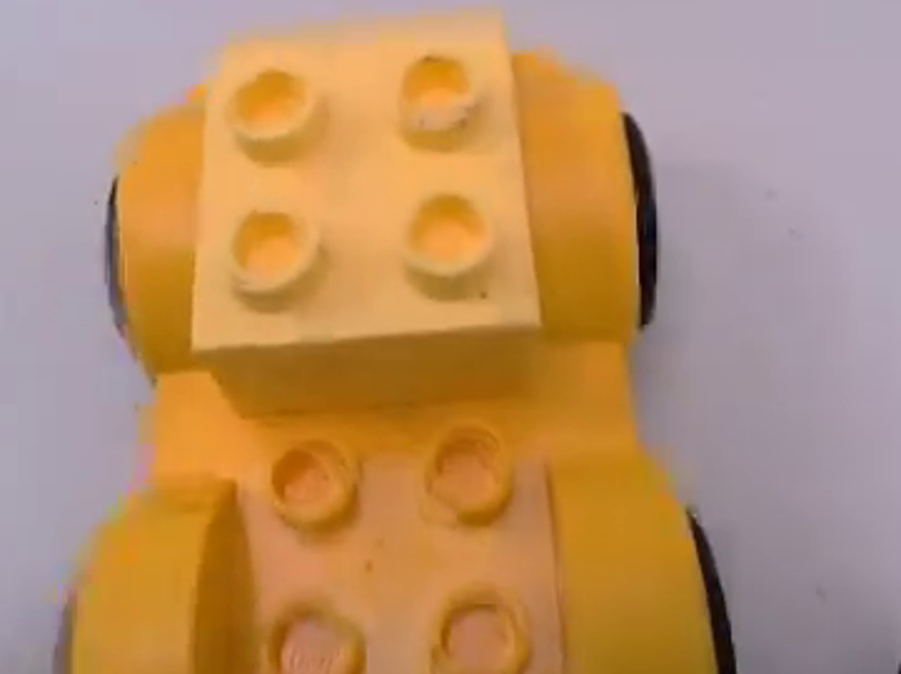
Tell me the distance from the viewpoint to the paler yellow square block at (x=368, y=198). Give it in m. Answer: 0.094 meters
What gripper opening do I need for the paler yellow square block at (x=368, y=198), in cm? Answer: 3.1 centimeters
